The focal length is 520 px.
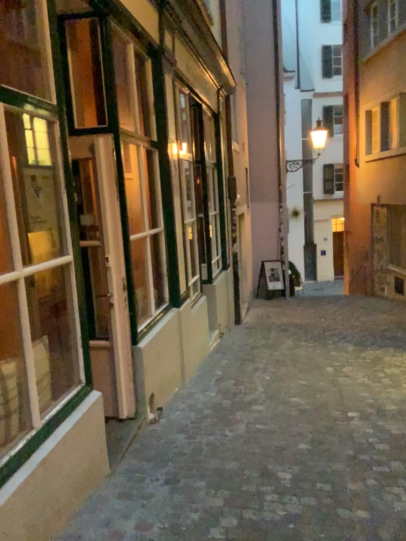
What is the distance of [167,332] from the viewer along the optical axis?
14.5 ft

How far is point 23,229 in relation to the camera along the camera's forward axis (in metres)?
2.53

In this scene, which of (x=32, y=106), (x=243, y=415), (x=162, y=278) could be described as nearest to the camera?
(x=32, y=106)

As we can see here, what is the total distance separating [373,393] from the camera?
459 cm

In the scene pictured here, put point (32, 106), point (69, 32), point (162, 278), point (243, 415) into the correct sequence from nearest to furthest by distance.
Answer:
point (32, 106), point (69, 32), point (243, 415), point (162, 278)

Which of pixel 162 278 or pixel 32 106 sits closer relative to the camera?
pixel 32 106

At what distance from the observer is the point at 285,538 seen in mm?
2394

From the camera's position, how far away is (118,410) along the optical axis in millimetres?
3846

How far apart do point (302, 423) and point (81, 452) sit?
186 cm

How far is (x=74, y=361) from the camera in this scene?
9.67ft

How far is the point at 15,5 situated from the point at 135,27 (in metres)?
1.72

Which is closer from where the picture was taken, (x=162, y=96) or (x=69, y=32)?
(x=69, y=32)

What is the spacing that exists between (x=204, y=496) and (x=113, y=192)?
2.07 m

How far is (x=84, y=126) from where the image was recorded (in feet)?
10.8

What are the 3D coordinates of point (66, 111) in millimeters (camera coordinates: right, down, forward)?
(-753, -882, 2881)

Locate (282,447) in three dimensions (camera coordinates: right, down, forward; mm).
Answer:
(539, 1193, 3472)

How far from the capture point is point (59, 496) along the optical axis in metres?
2.44

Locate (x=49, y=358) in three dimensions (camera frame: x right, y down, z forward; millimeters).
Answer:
(-802, 465, 2710)

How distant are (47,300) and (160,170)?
7.89 feet

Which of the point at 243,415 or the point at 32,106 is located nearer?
the point at 32,106

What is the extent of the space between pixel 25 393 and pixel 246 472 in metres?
1.45

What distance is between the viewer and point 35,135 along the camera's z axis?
102 inches

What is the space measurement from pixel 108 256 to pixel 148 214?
37.5 inches
